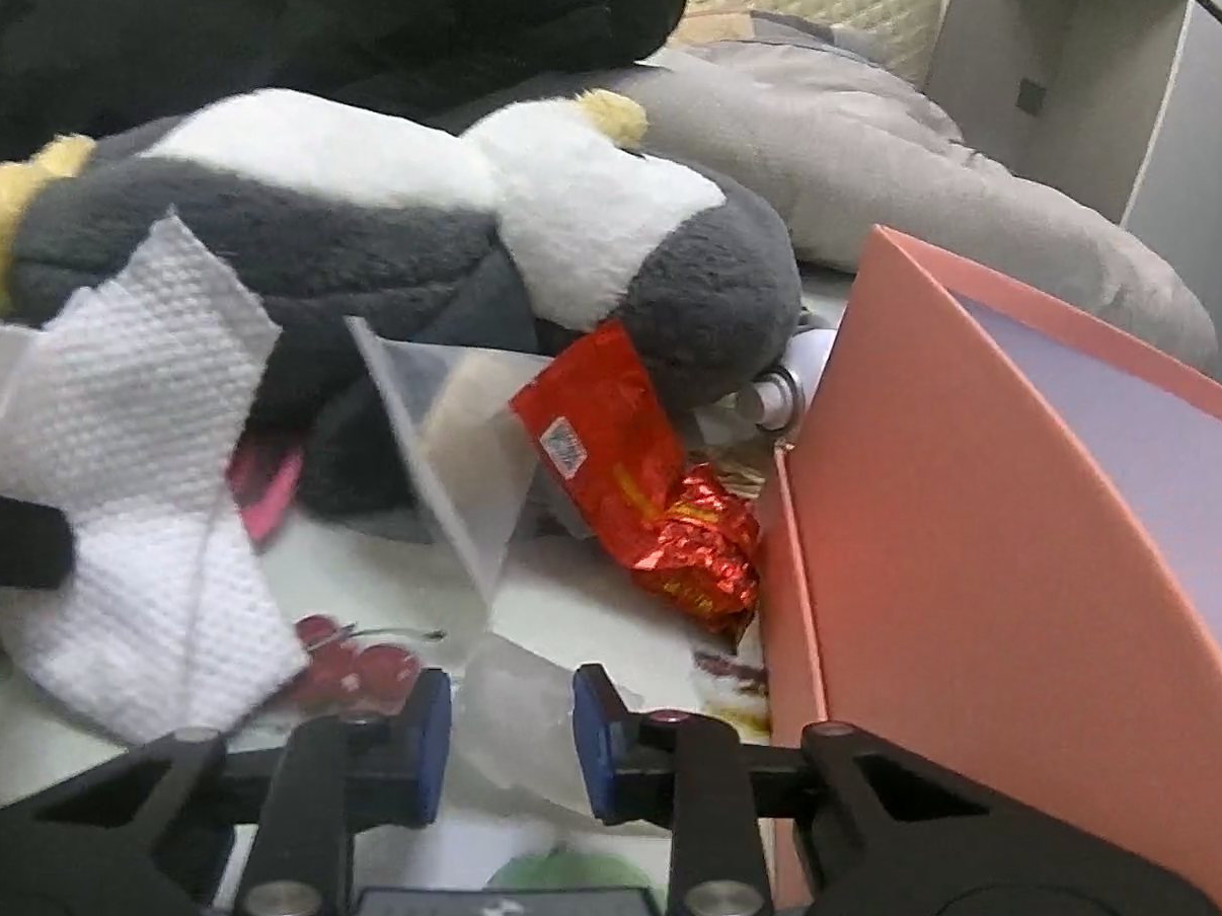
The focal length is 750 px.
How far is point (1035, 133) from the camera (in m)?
1.439
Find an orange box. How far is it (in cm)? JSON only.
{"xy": [1025, 525], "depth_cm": 10.0}
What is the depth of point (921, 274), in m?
0.161
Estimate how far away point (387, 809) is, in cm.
8.9
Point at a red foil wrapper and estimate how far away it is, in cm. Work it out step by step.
Location: (682, 534)
Endpoints: (557, 359), (746, 621)
Span in the image = sqrt((746 - 557)^2 + (621 - 359)^2) = 323 px
Physical span: about 9.5 cm
Depth = focal length * physical span / span in the image = 750 * 9.5 / 323 = 22.1 cm
